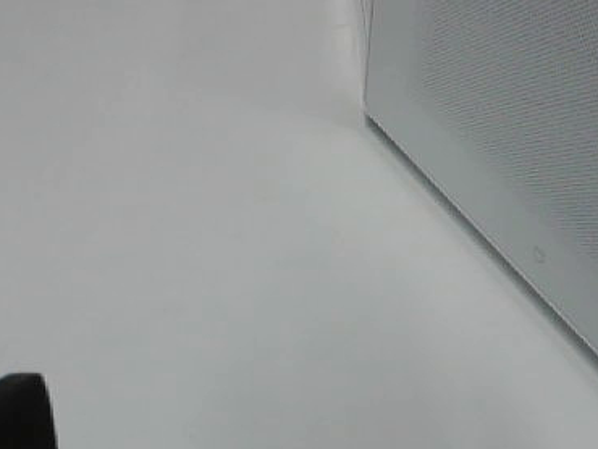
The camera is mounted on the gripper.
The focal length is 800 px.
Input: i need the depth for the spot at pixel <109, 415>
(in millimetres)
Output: 397 mm.
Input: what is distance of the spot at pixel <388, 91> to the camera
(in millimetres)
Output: 499 mm.
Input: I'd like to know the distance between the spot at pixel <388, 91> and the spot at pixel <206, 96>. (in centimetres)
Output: 13.6 cm.
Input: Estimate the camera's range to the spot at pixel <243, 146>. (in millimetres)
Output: 527 mm.
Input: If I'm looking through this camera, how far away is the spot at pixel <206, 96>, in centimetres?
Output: 56.2 cm.
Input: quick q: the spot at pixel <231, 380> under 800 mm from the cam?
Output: Yes.
